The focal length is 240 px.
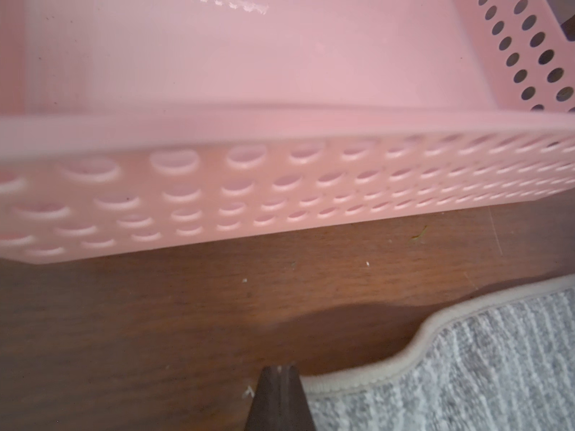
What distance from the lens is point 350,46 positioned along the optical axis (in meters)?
0.184

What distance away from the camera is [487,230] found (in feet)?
0.577

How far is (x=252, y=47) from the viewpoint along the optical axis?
0.514ft

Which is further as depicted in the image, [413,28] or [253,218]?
[413,28]

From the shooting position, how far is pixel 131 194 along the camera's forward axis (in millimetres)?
62

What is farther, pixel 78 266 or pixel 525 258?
pixel 525 258

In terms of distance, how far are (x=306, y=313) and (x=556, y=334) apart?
15.3 centimetres

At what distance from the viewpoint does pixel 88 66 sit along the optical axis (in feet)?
0.408

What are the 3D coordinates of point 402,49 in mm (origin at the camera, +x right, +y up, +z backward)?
(91, 122, -202)

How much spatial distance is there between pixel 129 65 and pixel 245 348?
15.2 cm

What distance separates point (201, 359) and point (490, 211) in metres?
0.211

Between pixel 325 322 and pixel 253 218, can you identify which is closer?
pixel 253 218

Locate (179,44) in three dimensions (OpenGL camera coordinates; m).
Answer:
(-0.063, 0.093, -0.142)

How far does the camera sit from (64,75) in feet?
0.393

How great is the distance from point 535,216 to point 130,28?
301 mm

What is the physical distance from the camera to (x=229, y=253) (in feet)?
0.406

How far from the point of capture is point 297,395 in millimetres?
72

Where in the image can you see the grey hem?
(361, 375)
